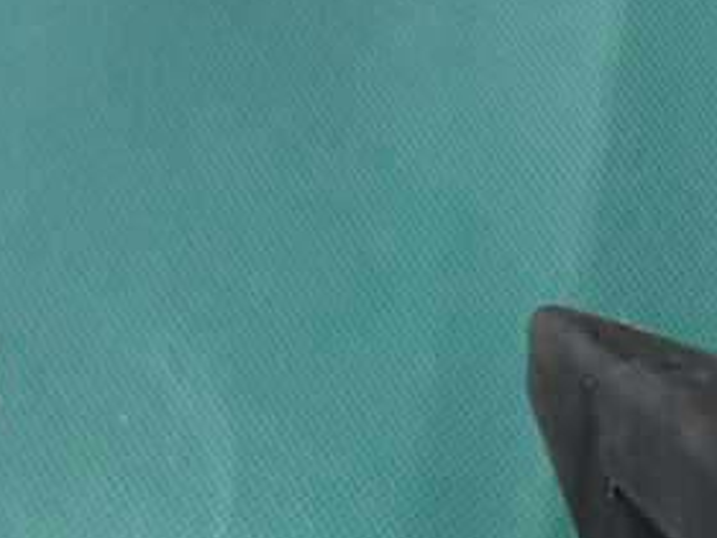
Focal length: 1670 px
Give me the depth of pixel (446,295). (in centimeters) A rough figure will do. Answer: About 27 centimetres
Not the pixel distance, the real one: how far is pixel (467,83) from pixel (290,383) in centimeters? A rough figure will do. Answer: About 6 centimetres
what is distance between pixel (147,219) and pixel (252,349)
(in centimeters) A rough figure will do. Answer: About 3 centimetres
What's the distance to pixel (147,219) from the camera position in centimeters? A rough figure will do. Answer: About 27 centimetres
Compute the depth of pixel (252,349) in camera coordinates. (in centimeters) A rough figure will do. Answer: About 27 centimetres
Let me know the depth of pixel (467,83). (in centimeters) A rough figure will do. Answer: About 29 centimetres
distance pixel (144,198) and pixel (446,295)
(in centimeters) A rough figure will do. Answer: About 5 centimetres
